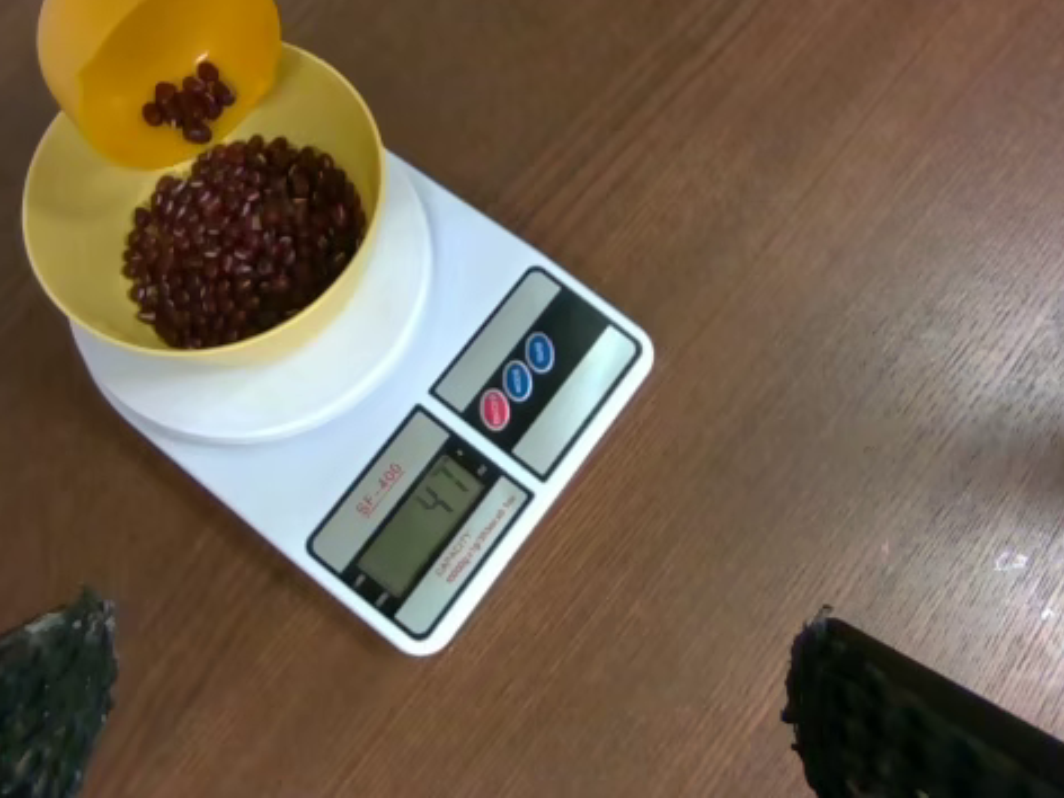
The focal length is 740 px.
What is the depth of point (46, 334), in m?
0.32
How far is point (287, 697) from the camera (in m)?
0.27
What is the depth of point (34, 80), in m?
0.36
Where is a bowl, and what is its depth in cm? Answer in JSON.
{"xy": [204, 235], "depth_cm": 27.0}
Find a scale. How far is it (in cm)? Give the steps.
Position in the image: (442, 447)
Edge pixels: (238, 515), (472, 208)
Apparent size = √((472 − 238)² + (515 − 208)²) = 386 px
Real size ≈ 15.1 cm
Distance = focal length × real size ÷ apparent size = 740 × 15.1 ÷ 386 = 28.9 cm
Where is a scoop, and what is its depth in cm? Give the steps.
Position in the image: (158, 71)
Edge pixels: (43, 77), (273, 77)
Apparent size = 273 − 43 = 230 px
Real size ≈ 6.8 cm
Distance = focal length × real size ÷ apparent size = 740 × 6.8 ÷ 230 = 21.9 cm
